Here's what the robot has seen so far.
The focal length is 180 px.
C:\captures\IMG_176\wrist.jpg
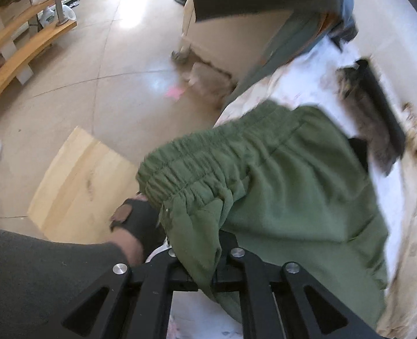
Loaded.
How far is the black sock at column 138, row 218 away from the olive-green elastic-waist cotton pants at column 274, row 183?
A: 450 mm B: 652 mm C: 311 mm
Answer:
C
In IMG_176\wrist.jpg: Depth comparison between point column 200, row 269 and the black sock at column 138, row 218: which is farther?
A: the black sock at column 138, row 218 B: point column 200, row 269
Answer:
A
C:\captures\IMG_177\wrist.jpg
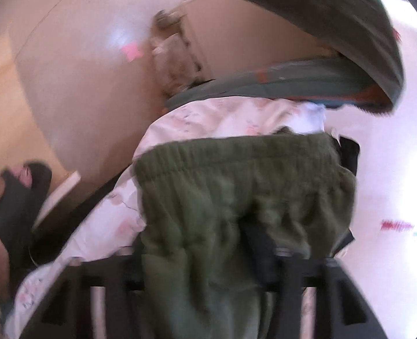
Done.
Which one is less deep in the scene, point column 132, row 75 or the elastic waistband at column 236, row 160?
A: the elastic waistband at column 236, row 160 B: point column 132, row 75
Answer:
A
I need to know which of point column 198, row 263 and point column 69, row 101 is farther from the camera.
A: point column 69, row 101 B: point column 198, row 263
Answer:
A
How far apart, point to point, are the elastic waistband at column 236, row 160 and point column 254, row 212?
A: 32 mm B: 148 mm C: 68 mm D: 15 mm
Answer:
A
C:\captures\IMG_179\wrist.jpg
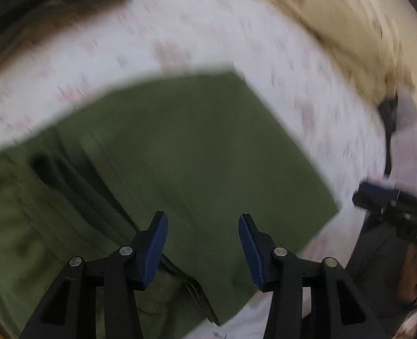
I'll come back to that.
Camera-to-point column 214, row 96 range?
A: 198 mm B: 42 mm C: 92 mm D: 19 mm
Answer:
A
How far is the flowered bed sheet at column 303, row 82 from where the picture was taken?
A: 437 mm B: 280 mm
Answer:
B
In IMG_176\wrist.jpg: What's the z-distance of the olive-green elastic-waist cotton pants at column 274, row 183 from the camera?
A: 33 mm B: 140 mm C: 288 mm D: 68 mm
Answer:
B
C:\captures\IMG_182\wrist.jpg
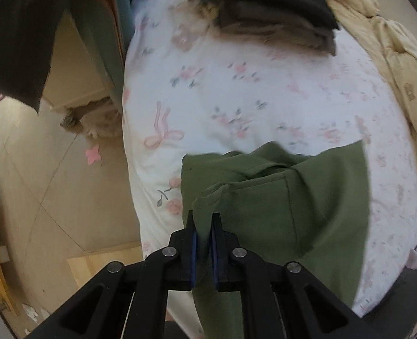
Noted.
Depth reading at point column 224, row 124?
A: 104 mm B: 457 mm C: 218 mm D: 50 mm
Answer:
C
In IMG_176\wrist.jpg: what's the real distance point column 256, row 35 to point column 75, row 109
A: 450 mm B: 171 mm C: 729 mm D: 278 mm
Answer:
C
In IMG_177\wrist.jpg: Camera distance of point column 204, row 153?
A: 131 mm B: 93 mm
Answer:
B
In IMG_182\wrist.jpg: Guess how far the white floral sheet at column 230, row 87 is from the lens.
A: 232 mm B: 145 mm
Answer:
A
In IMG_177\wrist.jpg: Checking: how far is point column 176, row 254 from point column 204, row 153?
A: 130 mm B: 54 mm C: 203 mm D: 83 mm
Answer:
B
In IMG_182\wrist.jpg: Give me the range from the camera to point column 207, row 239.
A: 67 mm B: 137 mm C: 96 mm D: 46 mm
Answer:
C
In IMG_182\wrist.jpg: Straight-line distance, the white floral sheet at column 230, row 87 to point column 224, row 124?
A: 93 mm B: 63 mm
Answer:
B
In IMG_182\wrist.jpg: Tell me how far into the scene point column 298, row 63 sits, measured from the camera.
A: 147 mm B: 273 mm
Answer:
B
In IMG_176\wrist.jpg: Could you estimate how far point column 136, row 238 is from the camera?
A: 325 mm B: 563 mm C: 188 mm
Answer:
A
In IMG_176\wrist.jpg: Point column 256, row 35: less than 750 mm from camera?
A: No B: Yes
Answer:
B
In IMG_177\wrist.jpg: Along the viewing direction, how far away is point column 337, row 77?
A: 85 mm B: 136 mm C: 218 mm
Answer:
C
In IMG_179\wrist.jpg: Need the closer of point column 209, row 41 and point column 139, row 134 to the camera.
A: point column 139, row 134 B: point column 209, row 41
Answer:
A
